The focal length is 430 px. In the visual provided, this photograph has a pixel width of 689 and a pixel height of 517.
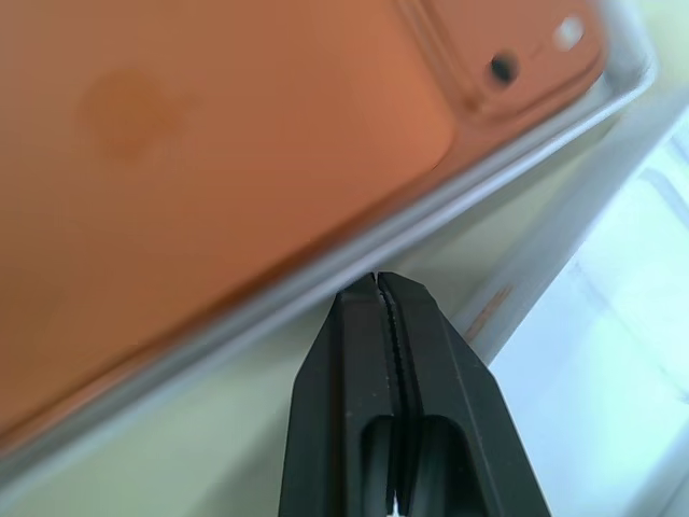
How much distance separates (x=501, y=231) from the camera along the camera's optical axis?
10.3 centimetres

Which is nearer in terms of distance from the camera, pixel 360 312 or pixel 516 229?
pixel 360 312

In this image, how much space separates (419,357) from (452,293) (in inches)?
1.59

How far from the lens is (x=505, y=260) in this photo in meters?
0.10

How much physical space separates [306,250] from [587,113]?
7.5 centimetres

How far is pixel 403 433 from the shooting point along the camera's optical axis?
0.06 metres

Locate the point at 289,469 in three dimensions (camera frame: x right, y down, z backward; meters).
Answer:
(-0.007, 0.028, -0.056)

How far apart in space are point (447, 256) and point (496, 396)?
0.141ft

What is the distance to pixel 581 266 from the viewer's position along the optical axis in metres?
0.11

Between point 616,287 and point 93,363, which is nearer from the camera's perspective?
point 93,363

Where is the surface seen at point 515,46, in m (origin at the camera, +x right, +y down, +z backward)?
(0.039, -0.046, -0.092)

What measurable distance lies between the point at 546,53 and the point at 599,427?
96 mm

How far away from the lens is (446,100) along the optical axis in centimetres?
9.1

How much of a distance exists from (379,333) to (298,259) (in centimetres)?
2.4

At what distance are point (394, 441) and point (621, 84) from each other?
0.10 meters

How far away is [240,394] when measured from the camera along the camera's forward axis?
0.09 meters

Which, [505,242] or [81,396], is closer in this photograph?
[81,396]

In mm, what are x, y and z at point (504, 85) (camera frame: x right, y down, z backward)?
(36, -38, -93)

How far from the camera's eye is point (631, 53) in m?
0.10

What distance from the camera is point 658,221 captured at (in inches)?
4.53

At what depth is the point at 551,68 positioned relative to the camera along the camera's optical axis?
0.10 m
